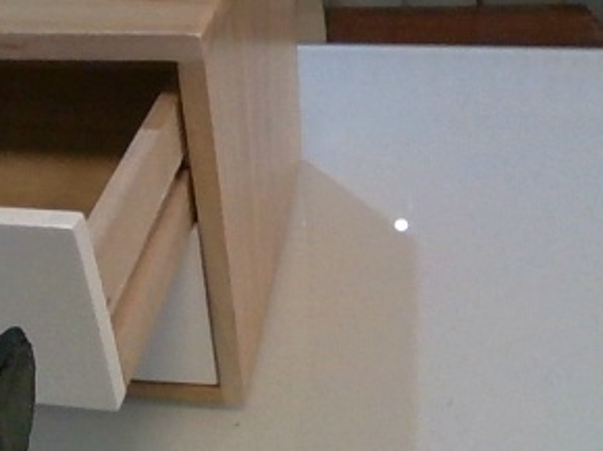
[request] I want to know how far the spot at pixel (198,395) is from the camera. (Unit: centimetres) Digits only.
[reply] 44.9
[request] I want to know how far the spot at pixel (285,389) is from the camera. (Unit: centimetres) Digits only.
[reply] 46.8
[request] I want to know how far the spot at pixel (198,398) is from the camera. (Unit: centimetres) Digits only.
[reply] 45.1
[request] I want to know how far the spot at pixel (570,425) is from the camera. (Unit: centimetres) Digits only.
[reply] 44.7
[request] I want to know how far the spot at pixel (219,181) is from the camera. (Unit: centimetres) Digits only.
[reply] 36.0
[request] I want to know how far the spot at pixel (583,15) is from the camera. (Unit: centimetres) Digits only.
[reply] 113.5
